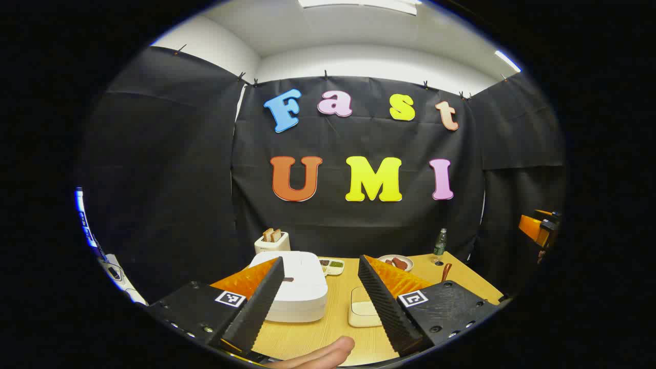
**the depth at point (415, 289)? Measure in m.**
0.08 m.

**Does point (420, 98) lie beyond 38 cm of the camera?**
Yep.

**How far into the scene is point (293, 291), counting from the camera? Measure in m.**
0.30 m.

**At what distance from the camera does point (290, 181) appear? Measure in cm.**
93 cm.

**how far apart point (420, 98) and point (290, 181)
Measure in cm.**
115 cm.

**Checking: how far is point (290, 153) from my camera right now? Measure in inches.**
37 in.

